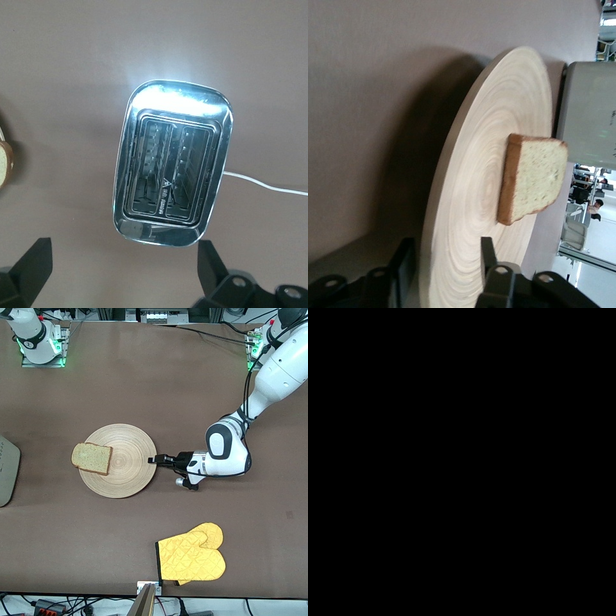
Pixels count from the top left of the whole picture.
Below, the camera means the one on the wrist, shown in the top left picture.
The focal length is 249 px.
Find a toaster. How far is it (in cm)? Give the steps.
Pixel: (173, 170)
Endpoints: (154, 244), (185, 82)
Size in the image = √((185 − 154)² + (244 − 82)²) = 165 px
Physical size ≈ 24.8 cm
Depth = focal length × physical size / size in the image = 249 × 24.8 / 165 = 37.4 cm
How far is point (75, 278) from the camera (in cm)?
62.1
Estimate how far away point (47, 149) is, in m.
0.548
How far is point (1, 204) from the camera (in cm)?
58.1
